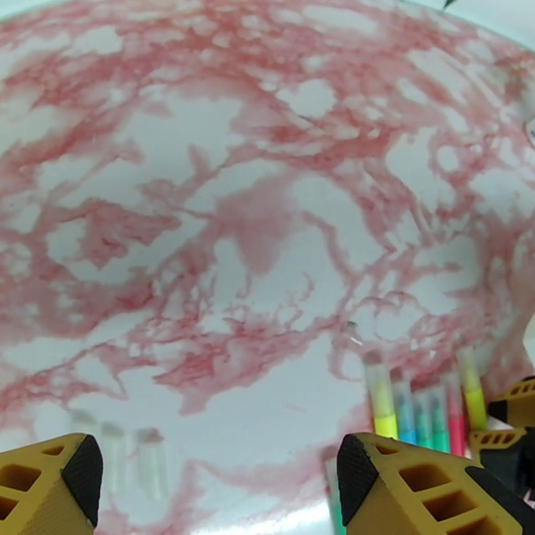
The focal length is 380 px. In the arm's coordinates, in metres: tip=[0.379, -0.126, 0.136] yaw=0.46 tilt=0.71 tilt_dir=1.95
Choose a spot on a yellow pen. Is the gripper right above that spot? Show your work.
Yellow pen: pixel (475, 407)
Where the gripper would land: (207, 401)
Offset right in the image ≈ 0.201 m
Offset up in the image ≈ -0.024 m
Image right, in the arm's axes = (cos(yaw), sin(yaw)) = (cos(0.46), sin(0.46)) = (0.896, 0.444)
Image up, in the arm's axes = (-sin(yaw), cos(yaw)) = (-0.444, 0.896)
Move = offset right × image right + offset up × image up = 0.201 × (0.896, 0.444) + (-0.024) × (-0.444, 0.896) = (0.191, 0.068) m
Target = tip + move = (0.379, -0.126) + (0.191, 0.068) = (0.570, -0.058) m
Distance to move = √(0.191² + 0.068²) = 0.203 m
Lined up (within 0.02 m)? 0.203 ≥ 0.02, so no
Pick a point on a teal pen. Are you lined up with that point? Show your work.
Teal pen: pixel (439, 396)
Where the gripper would land: (207, 401)
Offset right in the image ≈ 0.163 m
Offset up in the image ≈ -0.009 m
Image right, in the arm's axes = (cos(yaw), sin(yaw)) = (cos(0.46), sin(0.46)) = (0.896, 0.444)
Image up, in the arm's axes = (-sin(yaw), cos(yaw)) = (-0.444, 0.896)
Move = offset right × image right + offset up × image up = 0.163 × (0.896, 0.444) + (-0.009) × (-0.444, 0.896) = (0.150, 0.064) m
Target = tip + move = (0.379, -0.126) + (0.150, 0.064) = (0.529, -0.062) m
Distance to move = √(0.150² + 0.064²) = 0.163 m
Lined up (within 0.02 m)? 0.163 ≥ 0.02, so no
